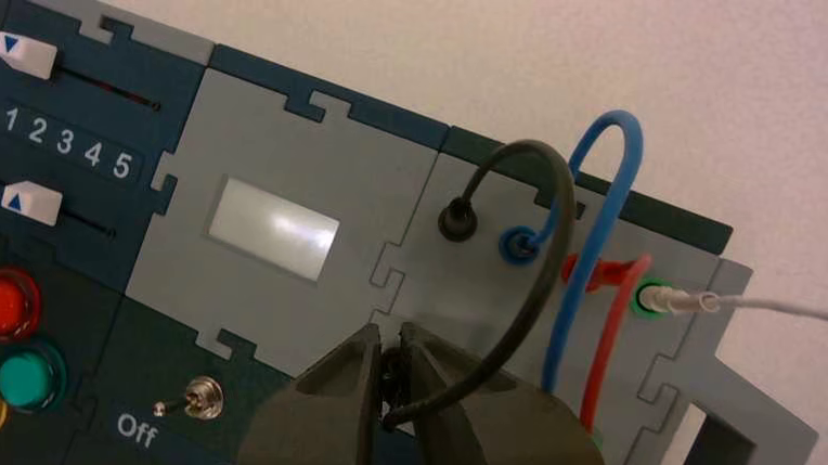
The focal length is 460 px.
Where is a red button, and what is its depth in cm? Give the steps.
Pixel: (5, 297)
Endpoints: (5, 268), (5, 340)
Size in pixels = 340 - 268 = 72 px
Actual size ≈ 3.1 cm
Depth = focal length * actual size / size in pixels = 460 * 3.1 / 72 = 19.8 cm
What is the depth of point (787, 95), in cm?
17.3
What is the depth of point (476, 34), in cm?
19.8
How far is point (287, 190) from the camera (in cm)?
17.5
